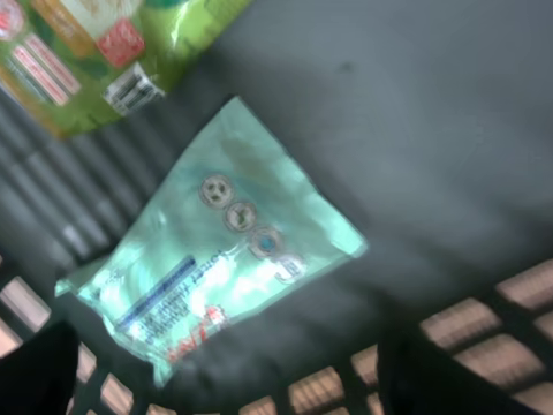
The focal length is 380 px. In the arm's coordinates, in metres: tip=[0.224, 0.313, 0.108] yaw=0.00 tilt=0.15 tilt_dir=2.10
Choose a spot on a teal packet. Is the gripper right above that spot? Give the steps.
Teal packet: at (236, 234)
Going straight down, the gripper lands at: (232, 237)
Gap right in the image ≈ 0.002 m
Gap up in the image ≈ 0.001 m
Image right, in the arm's axes = (cos(yaw), sin(yaw)) = (cos(0.00), sin(0.00)) = (1.000, 0.000)
Image up, in the arm's axes = (-sin(yaw), cos(yaw)) = (0.000, 1.000)
Move = gap right * image right + gap up * image up = 0.002 * (1.000, 0.000) + 0.001 * (0.000, 1.000) = (0.002, 0.001) m
New position = tip + move = (0.224, 0.313) + (0.002, 0.001) = (0.226, 0.314) m
Distance to move = sqrt(0.002^2 + 0.001^2) = 0.002 m
Lined up (within 0.02 m)? 0.002 < 0.02, so yes
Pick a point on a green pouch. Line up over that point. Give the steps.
Green pouch: at (85, 57)
Going straight down, the gripper lands at: (232, 237)
Gap right in the image ≈ -0.051 m
Gap up in the image ≈ 0.070 m
Image right, in the arm's axes = (cos(yaw), sin(yaw)) = (cos(0.00), sin(0.00)) = (1.000, 0.000)
Image up, in the arm's axes = (-sin(yaw), cos(yaw)) = (0.000, 1.000)
Move = gap right * image right + gap up * image up = -0.051 * (1.000, 0.000) + 0.070 * (0.000, 1.000) = (-0.051, 0.070) m
New position = tip + move = (0.224, 0.313) + (-0.051, 0.070) = (0.173, 0.383) m
Distance to move = sqrt((-0.051)^2 + 0.070^2) = 0.087 m
Lined up before moving (within 0.02 m)? 0.087 >= 0.02, so no
